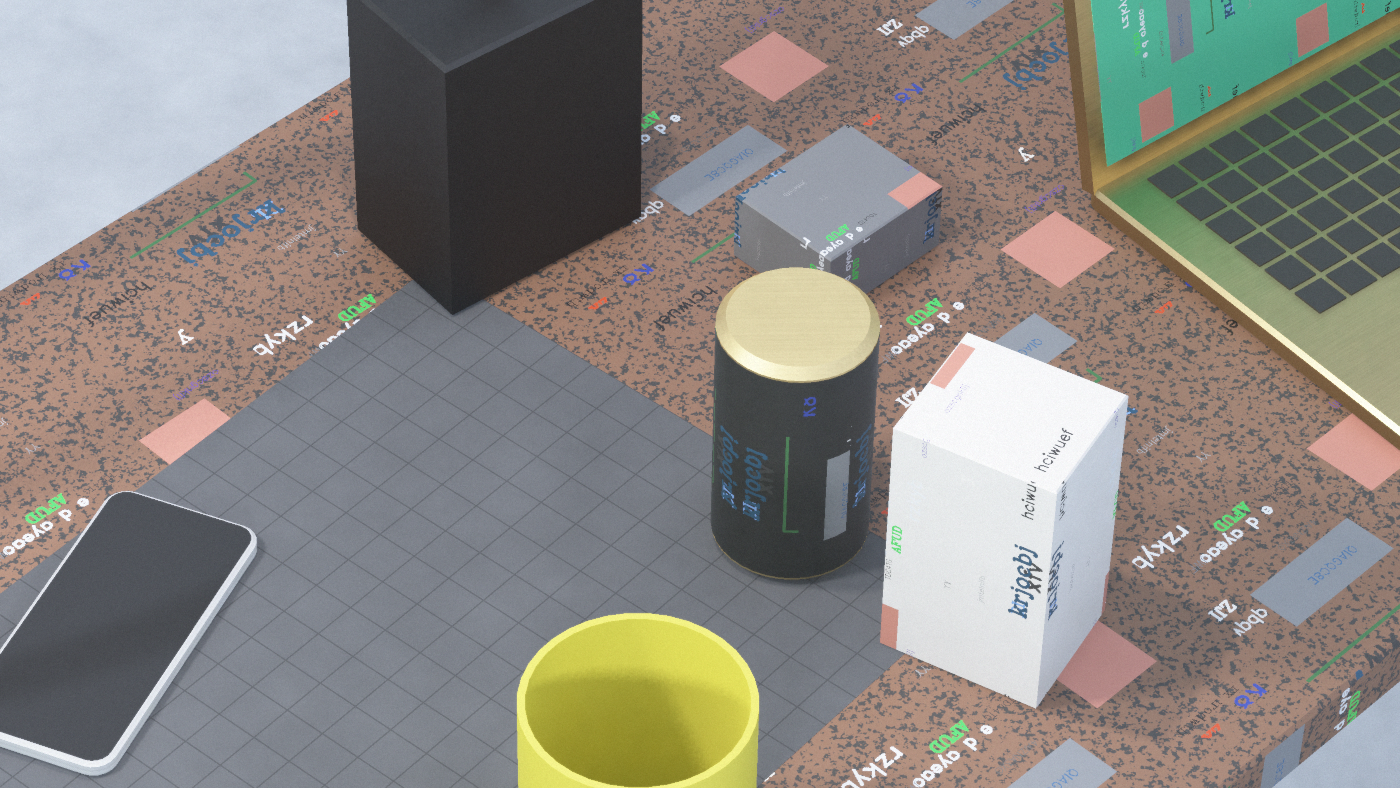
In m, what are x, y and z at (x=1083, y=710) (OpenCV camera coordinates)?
(0.155, 0.128, 1.882)

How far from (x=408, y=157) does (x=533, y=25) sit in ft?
0.29

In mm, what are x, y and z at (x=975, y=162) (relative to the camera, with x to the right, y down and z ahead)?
(125, -105, 2120)

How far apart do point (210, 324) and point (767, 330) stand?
0.30 meters

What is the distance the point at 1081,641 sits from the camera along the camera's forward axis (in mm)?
1905

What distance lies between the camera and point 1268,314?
6.670 feet

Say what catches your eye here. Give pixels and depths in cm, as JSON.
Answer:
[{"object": "box", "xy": [1001, 518], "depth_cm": 182.0}]

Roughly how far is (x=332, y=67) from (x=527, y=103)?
3.692 ft

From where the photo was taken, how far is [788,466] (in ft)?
6.17

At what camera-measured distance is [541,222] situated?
2.04 m

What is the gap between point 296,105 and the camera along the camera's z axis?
307.0 cm

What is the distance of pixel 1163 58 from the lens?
2.08 metres

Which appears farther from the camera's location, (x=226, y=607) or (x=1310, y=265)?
(x=1310, y=265)

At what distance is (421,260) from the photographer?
2.04m

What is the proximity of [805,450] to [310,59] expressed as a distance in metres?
1.29

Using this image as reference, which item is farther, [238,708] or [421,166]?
[421,166]

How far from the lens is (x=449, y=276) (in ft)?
6.64
